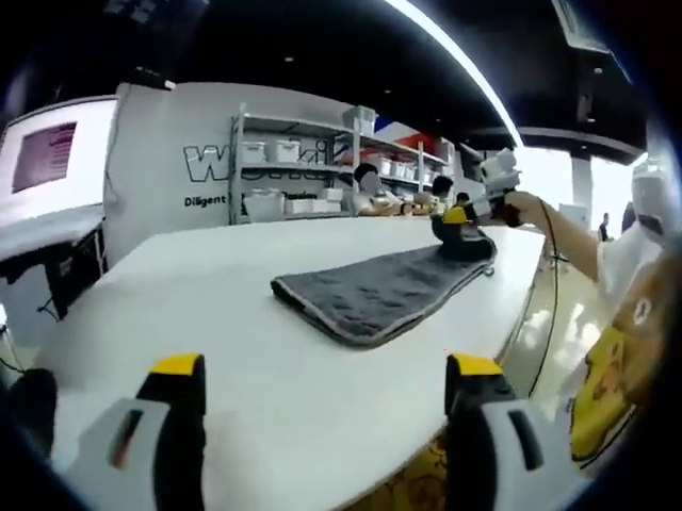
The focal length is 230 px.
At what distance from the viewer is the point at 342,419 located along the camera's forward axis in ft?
0.36

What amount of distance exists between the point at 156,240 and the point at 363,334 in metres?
0.82

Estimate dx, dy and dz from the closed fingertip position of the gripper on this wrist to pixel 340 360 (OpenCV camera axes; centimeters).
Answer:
(0.8, 3.7, 4.7)

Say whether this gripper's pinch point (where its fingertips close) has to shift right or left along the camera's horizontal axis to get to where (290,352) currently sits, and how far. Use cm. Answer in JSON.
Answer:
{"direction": "left", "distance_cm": 3.5}

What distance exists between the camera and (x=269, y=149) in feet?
6.86

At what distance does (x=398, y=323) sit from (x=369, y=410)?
10.7 centimetres

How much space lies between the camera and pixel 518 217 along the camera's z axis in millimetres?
317

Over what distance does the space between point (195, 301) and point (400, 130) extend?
14.104 feet

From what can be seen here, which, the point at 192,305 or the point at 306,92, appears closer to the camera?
the point at 192,305

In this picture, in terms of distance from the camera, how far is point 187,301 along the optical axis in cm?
23.7

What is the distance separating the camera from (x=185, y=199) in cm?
216.1

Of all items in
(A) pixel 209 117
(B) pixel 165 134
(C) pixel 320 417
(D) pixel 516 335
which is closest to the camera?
(C) pixel 320 417

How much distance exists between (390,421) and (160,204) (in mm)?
2832

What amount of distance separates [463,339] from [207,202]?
9.213 feet

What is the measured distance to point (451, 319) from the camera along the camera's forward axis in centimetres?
24.5

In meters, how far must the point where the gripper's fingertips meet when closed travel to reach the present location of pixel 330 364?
0.06

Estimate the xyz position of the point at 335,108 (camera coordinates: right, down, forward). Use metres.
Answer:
(0.015, -2.355, 3.027)

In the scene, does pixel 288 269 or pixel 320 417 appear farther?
pixel 288 269

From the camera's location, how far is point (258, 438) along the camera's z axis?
0.09m

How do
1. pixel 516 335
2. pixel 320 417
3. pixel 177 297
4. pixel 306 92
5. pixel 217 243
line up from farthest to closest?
1. pixel 306 92
2. pixel 217 243
3. pixel 177 297
4. pixel 516 335
5. pixel 320 417

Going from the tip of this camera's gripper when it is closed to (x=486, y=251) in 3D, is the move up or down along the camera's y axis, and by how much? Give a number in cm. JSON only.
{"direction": "up", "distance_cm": 5.8}

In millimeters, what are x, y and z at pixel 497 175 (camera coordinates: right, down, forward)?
(315, -155, 328)

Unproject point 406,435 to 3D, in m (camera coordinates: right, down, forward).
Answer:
(0.043, 0.106, 0.094)

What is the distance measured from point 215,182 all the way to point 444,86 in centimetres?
348.1

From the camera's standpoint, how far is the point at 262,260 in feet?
1.56

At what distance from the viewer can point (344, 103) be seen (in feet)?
10.02

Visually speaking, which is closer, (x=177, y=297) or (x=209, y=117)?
(x=177, y=297)
